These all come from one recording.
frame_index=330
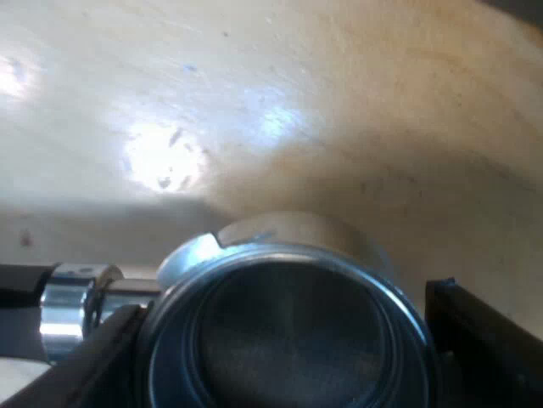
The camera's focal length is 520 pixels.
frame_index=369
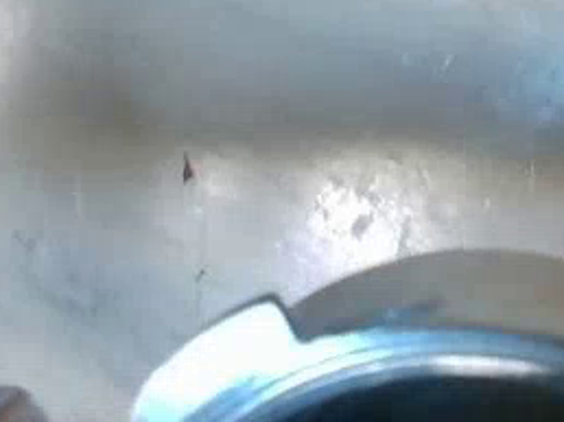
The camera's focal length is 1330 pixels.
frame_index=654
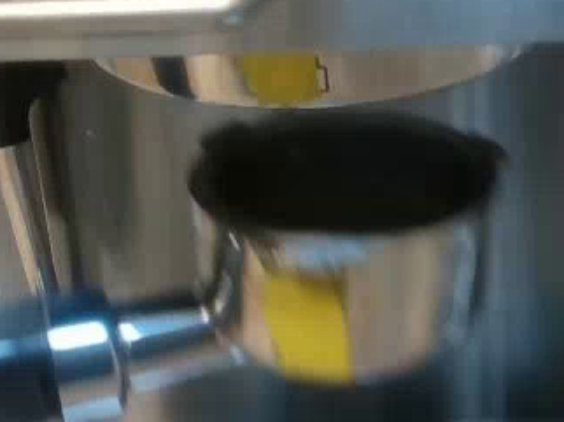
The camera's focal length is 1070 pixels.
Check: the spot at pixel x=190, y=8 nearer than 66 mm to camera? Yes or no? no
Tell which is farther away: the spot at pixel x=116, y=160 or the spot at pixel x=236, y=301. the spot at pixel x=116, y=160
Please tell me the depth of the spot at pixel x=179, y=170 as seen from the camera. about 288 mm
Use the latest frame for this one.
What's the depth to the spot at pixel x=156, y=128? about 283 mm
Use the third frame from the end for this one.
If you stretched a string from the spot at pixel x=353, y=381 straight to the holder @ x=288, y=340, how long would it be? about 17 mm
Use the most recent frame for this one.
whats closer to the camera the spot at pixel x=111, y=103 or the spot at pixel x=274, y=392 the spot at pixel x=111, y=103
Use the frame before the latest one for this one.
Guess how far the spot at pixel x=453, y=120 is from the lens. about 251 mm
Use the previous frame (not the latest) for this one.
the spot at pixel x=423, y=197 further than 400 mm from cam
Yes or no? no
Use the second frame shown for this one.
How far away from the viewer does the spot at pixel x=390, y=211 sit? about 258 mm
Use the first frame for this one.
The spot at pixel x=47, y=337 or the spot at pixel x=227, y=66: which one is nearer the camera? the spot at pixel x=47, y=337
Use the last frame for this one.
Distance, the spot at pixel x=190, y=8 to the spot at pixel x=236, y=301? about 75 mm
